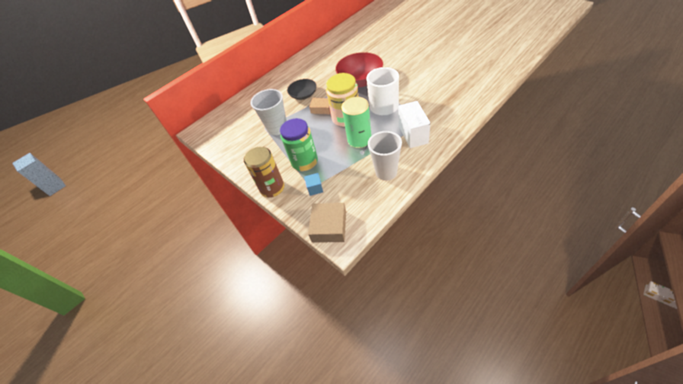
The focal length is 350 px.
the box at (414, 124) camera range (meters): 0.86
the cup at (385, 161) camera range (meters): 0.79
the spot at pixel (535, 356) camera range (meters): 1.30
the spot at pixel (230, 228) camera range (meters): 1.85
